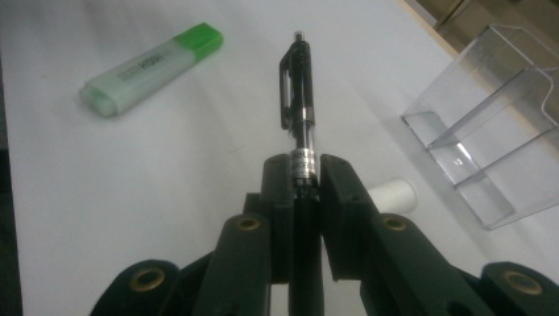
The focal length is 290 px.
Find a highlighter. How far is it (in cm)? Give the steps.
Position in the image: (152, 65)
Edges: (144, 53), (161, 87)
Size in pixels = sqrt((161 - 144)^2 + (87 - 53)^2) = 38 px
Physical size ≈ 2.5 cm
Distance from the camera = focal length * physical size / size in pixels = 290 * 2.5 / 38 = 19.1 cm
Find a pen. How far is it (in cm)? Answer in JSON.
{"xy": [297, 84], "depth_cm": 11.4}
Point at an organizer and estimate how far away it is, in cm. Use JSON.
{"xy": [487, 132], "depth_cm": 21.8}
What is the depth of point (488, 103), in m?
0.21
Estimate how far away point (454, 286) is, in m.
0.05
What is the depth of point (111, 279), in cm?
13.0
